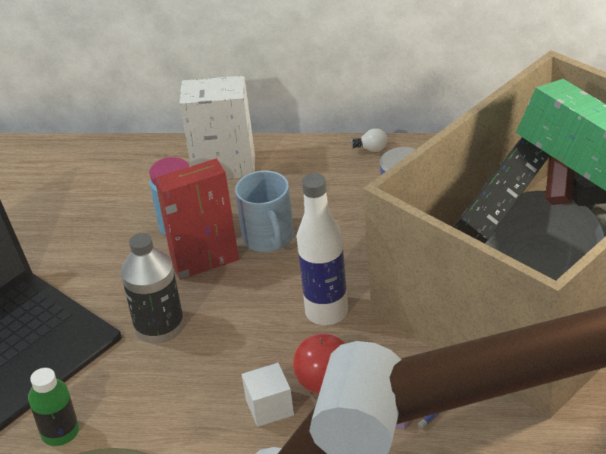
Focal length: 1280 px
distance camera to the spot at (528, 178) - 1.69 m
closest to lens, the box seen at (218, 123) or the bottle seen at (321, 256) - the bottle
nearer of the spot at (260, 110) and the mug seen at (267, 217) - the mug seen at (267, 217)
the spot at (336, 209) or the spot at (336, 339) farther away - the spot at (336, 209)
camera depth of the spot at (510, 132) - 1.82 m
